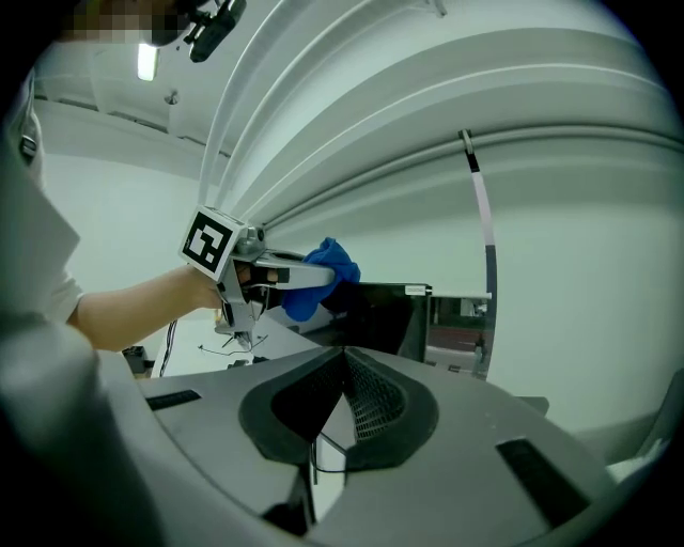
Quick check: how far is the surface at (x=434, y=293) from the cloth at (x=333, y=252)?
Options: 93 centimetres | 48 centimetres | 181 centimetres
48 centimetres
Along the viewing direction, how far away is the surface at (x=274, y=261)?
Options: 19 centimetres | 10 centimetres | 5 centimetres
19 centimetres
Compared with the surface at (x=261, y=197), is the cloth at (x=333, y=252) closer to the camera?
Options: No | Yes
Yes
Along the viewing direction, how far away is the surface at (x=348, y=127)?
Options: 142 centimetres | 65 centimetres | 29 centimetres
65 centimetres
